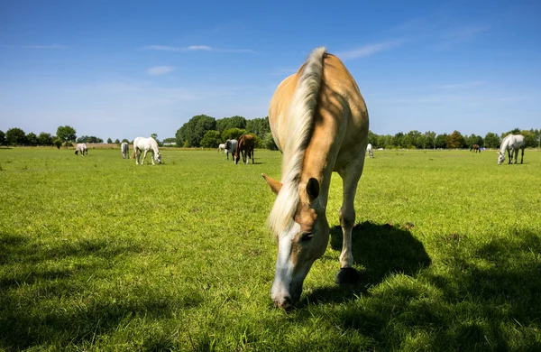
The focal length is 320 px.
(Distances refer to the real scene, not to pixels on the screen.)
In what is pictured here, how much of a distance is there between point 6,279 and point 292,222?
3199mm

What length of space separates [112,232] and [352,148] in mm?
4209

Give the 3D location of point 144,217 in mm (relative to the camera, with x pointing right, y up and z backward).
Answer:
(-2628, -857, -6605)

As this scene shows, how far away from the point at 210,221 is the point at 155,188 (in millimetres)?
5374

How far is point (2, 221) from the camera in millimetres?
6035

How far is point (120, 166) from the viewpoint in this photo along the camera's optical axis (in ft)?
68.9

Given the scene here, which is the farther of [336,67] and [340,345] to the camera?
[336,67]

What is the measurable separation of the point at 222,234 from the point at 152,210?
8.59ft

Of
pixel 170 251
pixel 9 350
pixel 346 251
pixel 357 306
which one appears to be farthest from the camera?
pixel 170 251

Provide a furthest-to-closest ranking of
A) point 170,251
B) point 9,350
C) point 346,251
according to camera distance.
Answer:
point 170,251
point 346,251
point 9,350

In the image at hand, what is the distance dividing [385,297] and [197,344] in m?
1.78

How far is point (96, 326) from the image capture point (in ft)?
8.20

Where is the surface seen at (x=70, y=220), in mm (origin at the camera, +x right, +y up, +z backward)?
(-3917, -875, -6199)

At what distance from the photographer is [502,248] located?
430 centimetres

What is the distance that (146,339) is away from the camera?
2.36 m

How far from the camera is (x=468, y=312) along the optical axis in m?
2.71

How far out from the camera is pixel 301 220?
2.70 m

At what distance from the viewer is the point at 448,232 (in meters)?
5.25

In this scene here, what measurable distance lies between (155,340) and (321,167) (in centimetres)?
195

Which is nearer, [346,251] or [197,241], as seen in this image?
[346,251]

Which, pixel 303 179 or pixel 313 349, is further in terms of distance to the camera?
pixel 303 179

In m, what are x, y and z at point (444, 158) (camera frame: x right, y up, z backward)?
(20.20, 2.05, -36.78)

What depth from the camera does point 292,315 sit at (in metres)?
2.67
